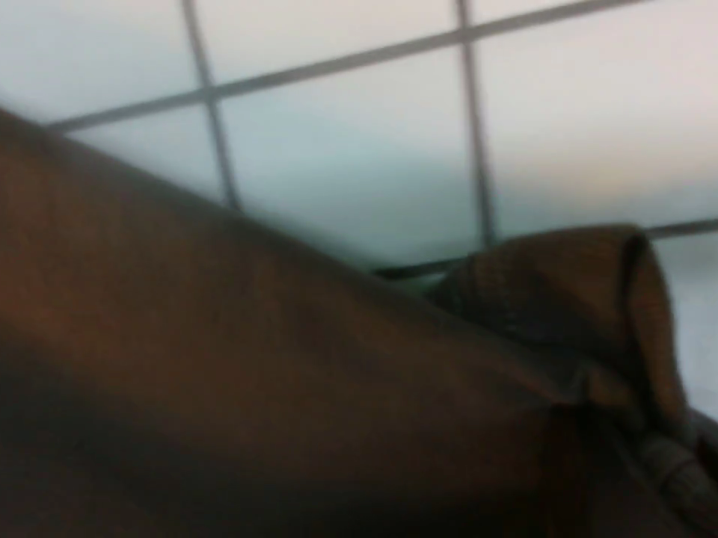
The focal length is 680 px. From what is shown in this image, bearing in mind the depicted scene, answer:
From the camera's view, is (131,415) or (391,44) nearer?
(391,44)

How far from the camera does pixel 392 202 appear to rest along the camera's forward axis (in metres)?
0.124

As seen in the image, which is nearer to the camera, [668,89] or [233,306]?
[668,89]

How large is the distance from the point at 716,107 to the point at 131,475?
136 mm

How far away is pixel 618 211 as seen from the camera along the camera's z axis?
11.6cm

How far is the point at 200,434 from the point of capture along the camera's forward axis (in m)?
0.145

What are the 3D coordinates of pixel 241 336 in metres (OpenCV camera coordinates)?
(-0.024, 0.014, 0.137)

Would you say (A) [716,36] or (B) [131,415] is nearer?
(A) [716,36]

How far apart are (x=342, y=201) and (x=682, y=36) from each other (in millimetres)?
62

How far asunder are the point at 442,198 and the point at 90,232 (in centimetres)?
7.1

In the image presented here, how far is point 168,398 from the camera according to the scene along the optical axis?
0.143 m

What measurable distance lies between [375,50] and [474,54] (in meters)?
0.017

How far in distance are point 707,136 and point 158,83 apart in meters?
0.095

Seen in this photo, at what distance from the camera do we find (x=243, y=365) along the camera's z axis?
13.8 cm

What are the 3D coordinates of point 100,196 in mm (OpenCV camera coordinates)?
(-51, -14, 136)

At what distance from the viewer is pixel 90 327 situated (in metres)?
0.142

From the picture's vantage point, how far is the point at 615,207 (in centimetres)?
11.6

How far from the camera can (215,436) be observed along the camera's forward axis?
0.144 metres

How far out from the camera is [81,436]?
0.493ft

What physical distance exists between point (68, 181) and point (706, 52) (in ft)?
0.384

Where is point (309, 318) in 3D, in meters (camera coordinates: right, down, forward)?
(-0.010, 0.010, 0.133)
